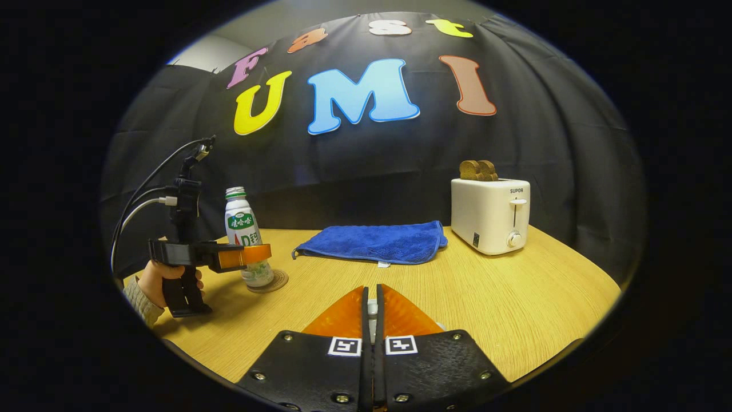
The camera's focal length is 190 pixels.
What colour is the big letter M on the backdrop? Light blue
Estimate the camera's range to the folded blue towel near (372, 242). 15.6 inches
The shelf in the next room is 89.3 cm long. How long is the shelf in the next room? 89.3 cm
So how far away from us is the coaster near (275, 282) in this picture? 11.0 inches
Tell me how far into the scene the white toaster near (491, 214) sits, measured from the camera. 11.1 inches
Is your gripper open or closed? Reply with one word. Closed
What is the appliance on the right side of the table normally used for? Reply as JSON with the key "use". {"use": "toasting bread"}
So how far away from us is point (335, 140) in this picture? 21.6 inches
